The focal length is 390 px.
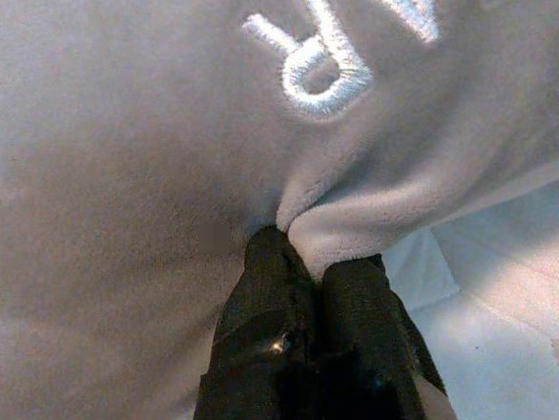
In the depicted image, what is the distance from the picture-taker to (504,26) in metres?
0.064

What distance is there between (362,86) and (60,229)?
0.070m

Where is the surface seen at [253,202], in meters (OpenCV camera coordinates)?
(-0.006, -0.002, 0.087)

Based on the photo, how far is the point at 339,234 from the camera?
7.6 centimetres

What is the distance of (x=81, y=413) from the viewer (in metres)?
0.100

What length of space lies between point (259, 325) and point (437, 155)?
0.044m

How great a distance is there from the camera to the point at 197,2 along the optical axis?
2.62 inches

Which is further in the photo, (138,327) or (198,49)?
(138,327)

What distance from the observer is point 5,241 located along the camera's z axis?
84 mm

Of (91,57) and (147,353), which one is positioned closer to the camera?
(91,57)

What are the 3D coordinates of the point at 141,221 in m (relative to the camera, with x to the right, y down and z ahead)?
(-0.031, 0.003, 0.085)

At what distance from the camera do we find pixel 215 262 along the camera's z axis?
9.5 centimetres

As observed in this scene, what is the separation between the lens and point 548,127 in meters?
0.069

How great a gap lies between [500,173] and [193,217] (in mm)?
63

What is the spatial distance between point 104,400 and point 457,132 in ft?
0.343

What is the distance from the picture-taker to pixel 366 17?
0.211ft

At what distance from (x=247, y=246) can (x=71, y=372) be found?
56 mm

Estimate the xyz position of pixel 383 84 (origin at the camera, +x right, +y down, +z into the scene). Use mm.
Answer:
(19, -22, 69)

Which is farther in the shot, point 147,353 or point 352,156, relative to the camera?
point 147,353

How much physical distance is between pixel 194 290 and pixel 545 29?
0.289 feet

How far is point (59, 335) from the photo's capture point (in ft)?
0.308
